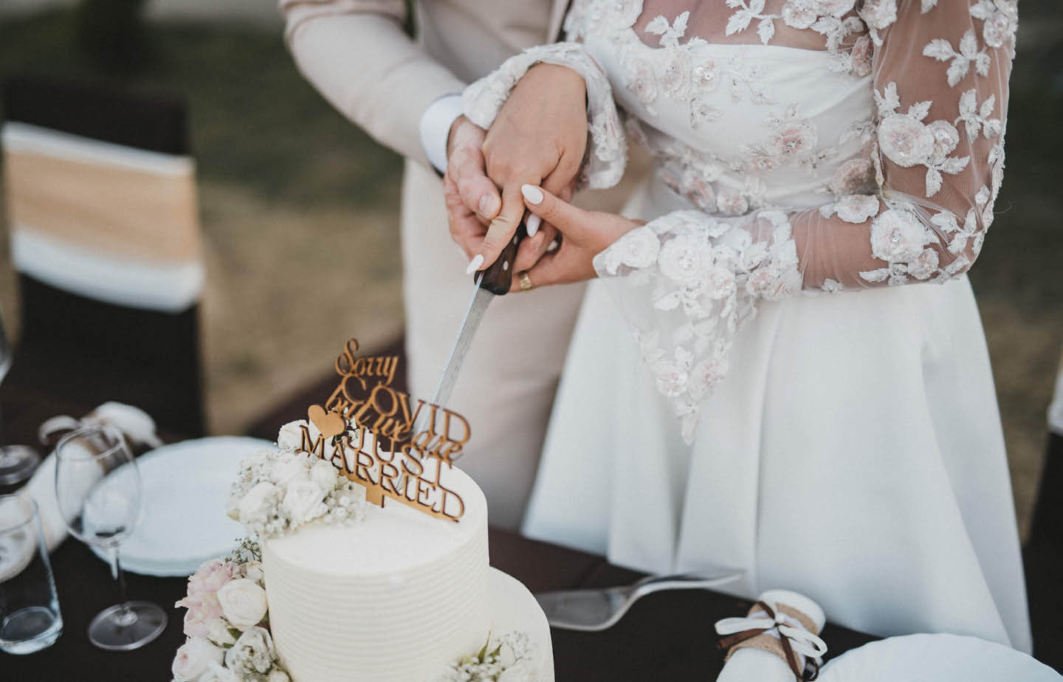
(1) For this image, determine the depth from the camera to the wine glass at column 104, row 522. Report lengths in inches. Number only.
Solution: 44.4
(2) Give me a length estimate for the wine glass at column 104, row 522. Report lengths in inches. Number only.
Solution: 7.1
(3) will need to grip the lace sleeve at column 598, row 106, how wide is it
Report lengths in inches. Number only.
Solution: 5.1
